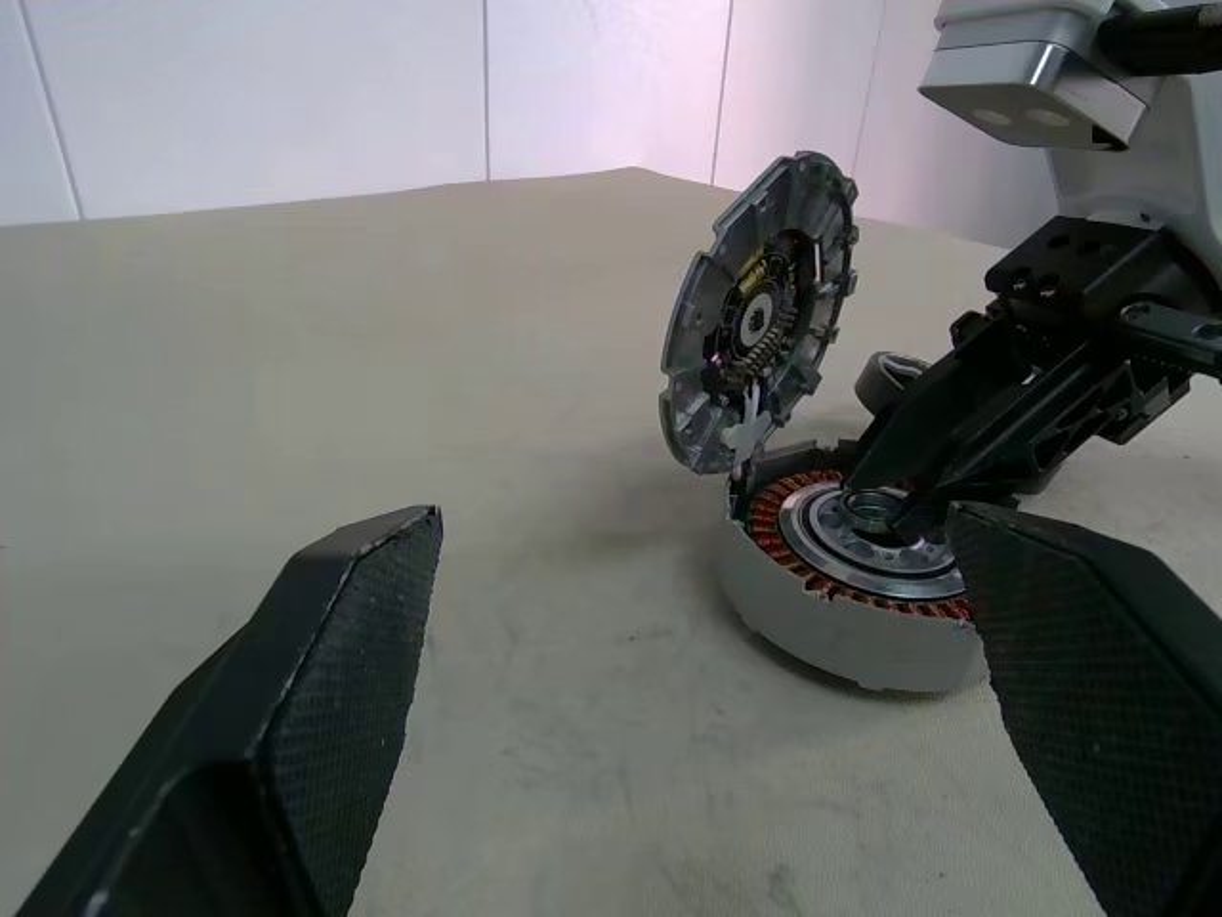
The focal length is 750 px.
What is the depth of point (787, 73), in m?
0.909
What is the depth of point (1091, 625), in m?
0.072
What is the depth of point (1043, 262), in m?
0.209
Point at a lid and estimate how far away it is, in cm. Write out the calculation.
Pixel: (760, 297)
Edges: (699, 473), (816, 156)
Size in pixels = √((816 - 699)² + (473 - 156)²) = 338 px
Real size ≈ 8.8 cm
Depth = focal length · real size / size in pixels = 750 · 8.8 / 338 = 19.5 cm
